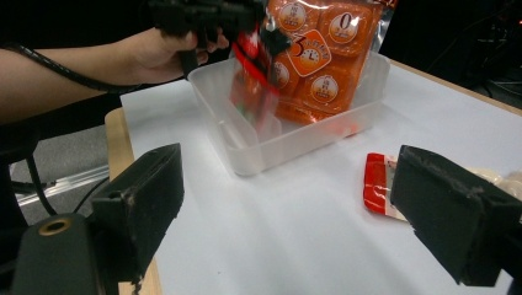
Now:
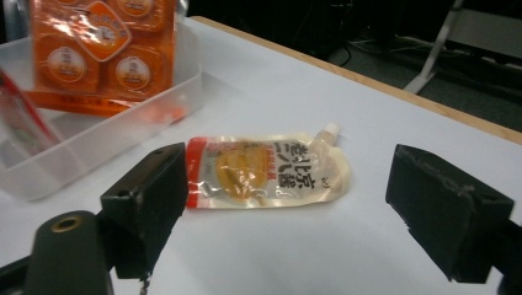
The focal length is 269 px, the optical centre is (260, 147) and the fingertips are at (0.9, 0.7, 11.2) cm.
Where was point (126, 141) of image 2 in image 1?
[310, 145]
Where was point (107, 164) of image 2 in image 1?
[293, 160]
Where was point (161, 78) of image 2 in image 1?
[346, 95]
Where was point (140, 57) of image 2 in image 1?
[334, 76]
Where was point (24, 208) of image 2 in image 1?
[235, 180]
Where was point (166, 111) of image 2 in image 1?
[347, 126]
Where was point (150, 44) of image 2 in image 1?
[344, 67]
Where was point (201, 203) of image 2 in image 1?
[387, 211]
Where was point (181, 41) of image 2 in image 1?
[370, 68]
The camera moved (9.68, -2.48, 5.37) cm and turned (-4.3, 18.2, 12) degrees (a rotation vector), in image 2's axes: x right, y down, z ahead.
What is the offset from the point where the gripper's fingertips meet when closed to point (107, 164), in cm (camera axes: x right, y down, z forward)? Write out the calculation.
In image 1: (293, 160)
Lens distortion: small
Without the rotation = (293, 160) rotated by (4.3, -18.2, -12) degrees = (207, 142)
Shift in x = 207 - 107 = 100 px
Pixels from centre = 207 - 260 = -53 px
Depth = (focal length * move right - pixels from centre * move ahead) / shift = (269 * 9.68 - (-53) * 5.37) / 100 = (2603.92 - (-284.61)) / 100 = 2888.53 / 100 = 28.9 cm
Right of the camera = (x - centre x) * depth / focal length = (107 - 260) * 28.9 / 269 = -16.4 cm
Down from the camera = (y - centre y) * depth / focal length = (164 - 147) * 28.9 / 269 = 1.8 cm
Offset = (right, down, depth) - fingertips = (-16.4, 1.8, 28.9) - (0.9, 0.7, 11.2) = (-17.3, 1.1, 17.7) cm
Would closing now pinch that exact spot? no
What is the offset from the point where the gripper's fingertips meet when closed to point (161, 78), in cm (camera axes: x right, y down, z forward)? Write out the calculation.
In image 1: (346, 95)
Lens distortion: small
Without the rotation = (346, 95) rotated by (4.3, -18.2, -12) degrees = (245, 69)
Shift in x = 245 - 161 = 84 px
Pixels from centre = 245 - 260 = -15 px
Depth = (focal length * move right - pixels from centre * move ahead) / shift = (269 * 9.68 - (-15) * 5.37) / 84 = (2603.92 - (-80.55)) / 84 = 2684.47 / 84 = 32.0 cm
Right of the camera = (x - centre x) * depth / focal length = (161 - 260) * 32.0 / 269 = -11.8 cm
Down from the camera = (y - centre y) * depth / focal length = (78 - 147) * 32.0 / 269 = -8.2 cm
Offset = (right, down, depth) - fingertips = (-11.8, -8.2, 32.0) - (0.9, 0.7, 11.2) = (-12.7, -8.9, 20.8) cm
Would closing now pinch that exact spot? no
